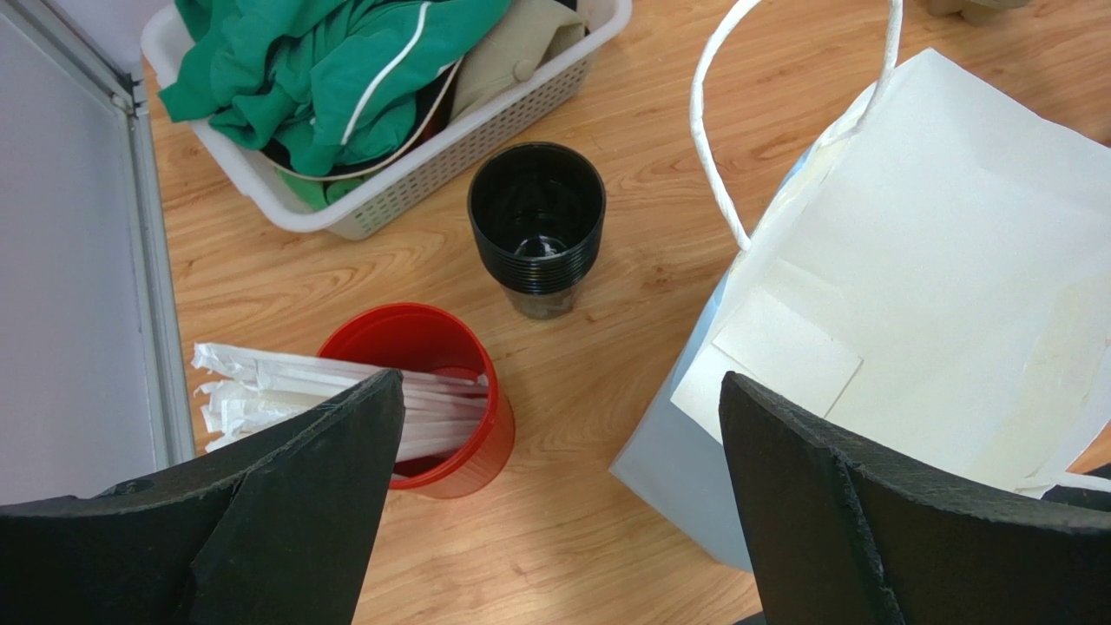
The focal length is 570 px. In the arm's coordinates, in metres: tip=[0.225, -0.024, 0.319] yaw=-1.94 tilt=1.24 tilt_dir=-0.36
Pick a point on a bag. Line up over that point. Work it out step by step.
Bag: at (940, 261)
Spot straight below the gripper: (566, 486)
Gap right in the picture ≈ 0.221 m
Gap up in the picture ≈ 0.118 m
Picture right, in the arm's axes = (cos(yaw), sin(yaw)) = (cos(-1.94), sin(-1.94)) = (-0.361, -0.933)
Picture up, in the arm's axes = (-sin(yaw), cos(yaw)) = (0.933, -0.361)
Move = gap right × picture right + gap up × picture up = 0.221 × (-0.361, -0.933) + 0.118 × (0.933, -0.361) = (0.030, -0.249) m
New position = tip + move = (0.225, -0.024) + (0.030, -0.249) = (0.255, -0.273) m
Length of the move = √(0.030² + (-0.249)²) = 0.251 m
Lined up before moving (within 0.02 m)? 0.251 ≥ 0.02, so no
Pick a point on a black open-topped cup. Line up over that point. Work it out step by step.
Black open-topped cup: at (537, 222)
Spot straight below the gripper: (566, 486)
Gap right in the picture ≈ -0.023 m
Gap up in the picture ≈ 0.190 m
Picture right, in the arm's axes = (cos(yaw), sin(yaw)) = (cos(-1.94), sin(-1.94)) = (-0.361, -0.933)
Picture up, in the arm's axes = (-sin(yaw), cos(yaw)) = (0.933, -0.361)
Move = gap right × picture right + gap up × picture up = -0.023 × (-0.361, -0.933) + 0.190 × (0.933, -0.361) = (0.186, -0.047) m
New position = tip + move = (0.225, -0.024) + (0.186, -0.047) = (0.411, -0.071) m
Length of the move = √(0.186² + (-0.047)²) = 0.192 m
Lined up before moving (within 0.02 m)? 0.192 ≥ 0.02, so no
